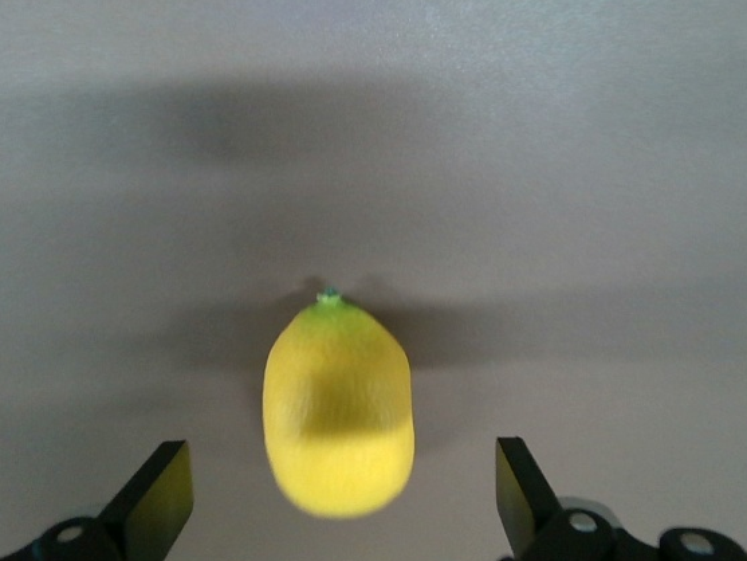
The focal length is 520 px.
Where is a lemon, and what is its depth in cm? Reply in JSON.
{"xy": [338, 426], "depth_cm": 17.2}
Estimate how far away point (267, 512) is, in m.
0.25
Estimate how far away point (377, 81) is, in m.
0.18
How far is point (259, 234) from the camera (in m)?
0.20
